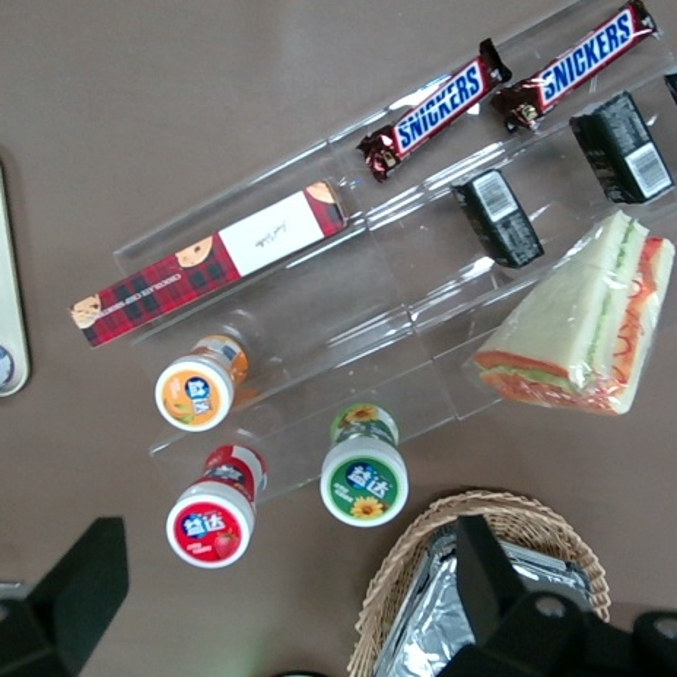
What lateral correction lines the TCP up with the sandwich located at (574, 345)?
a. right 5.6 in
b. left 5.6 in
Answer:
a
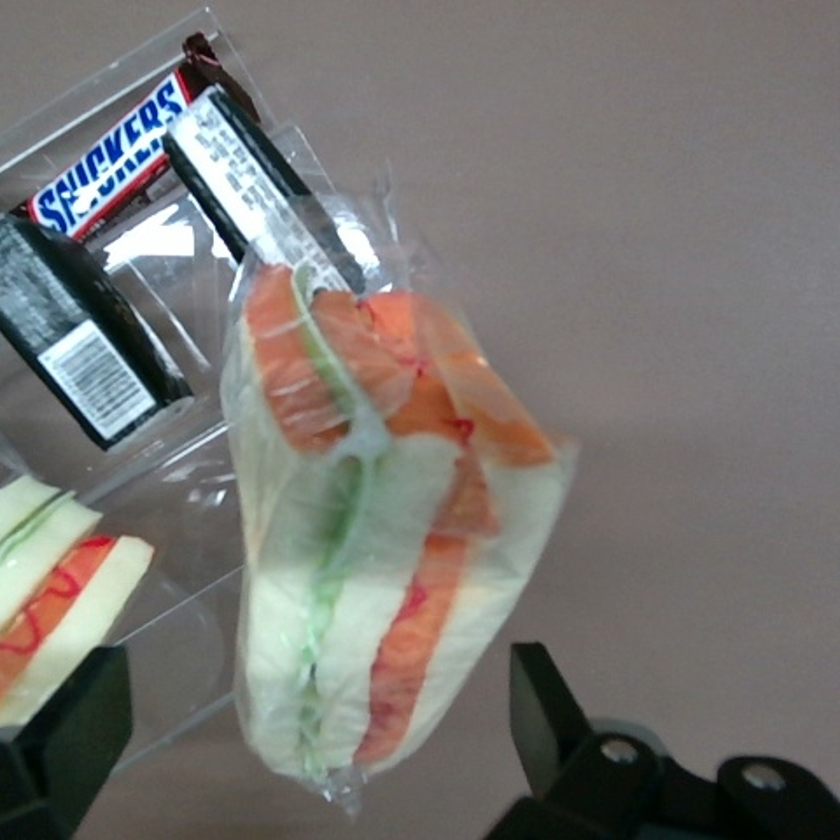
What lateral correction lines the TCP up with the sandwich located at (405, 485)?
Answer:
right 0.6 in
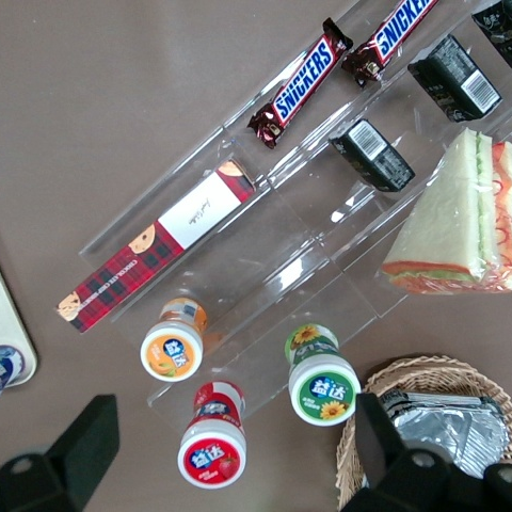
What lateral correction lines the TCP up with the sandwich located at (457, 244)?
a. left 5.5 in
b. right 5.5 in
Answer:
b
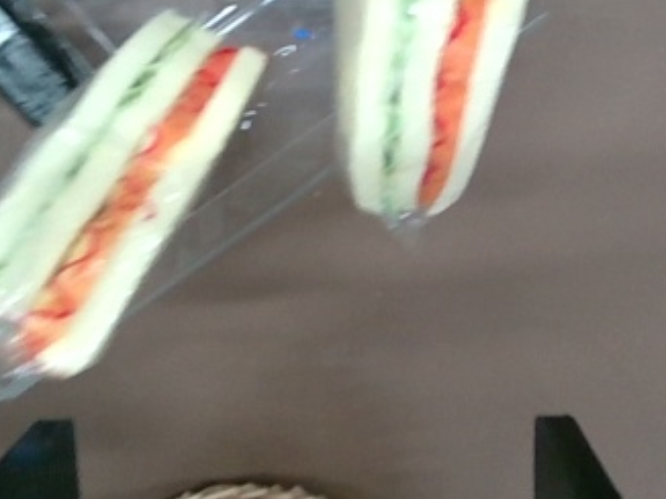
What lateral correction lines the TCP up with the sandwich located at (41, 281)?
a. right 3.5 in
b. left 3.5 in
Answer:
b
